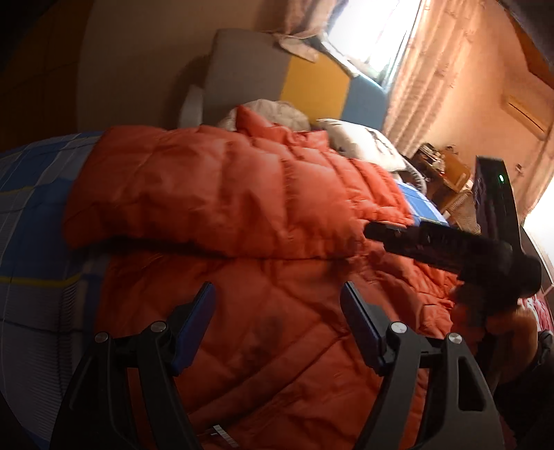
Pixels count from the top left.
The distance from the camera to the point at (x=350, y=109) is 40.6 inches.
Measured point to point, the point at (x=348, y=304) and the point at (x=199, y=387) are 3.6 inches apart.
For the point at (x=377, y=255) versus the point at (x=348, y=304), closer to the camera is the point at (x=348, y=304).
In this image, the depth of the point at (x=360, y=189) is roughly 12.8 inches.
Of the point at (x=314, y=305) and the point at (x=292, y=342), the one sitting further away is the point at (x=314, y=305).
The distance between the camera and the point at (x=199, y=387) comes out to 3.4 inches.
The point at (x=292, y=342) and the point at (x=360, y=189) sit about 10.8 inches from each other.
